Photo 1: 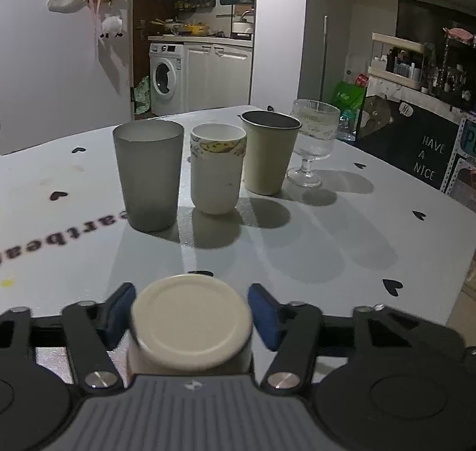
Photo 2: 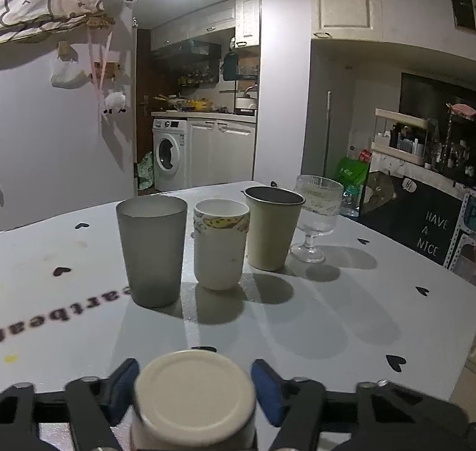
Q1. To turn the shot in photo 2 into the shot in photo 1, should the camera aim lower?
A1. yes

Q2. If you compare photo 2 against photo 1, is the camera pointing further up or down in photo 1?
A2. down

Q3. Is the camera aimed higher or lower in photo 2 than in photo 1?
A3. higher

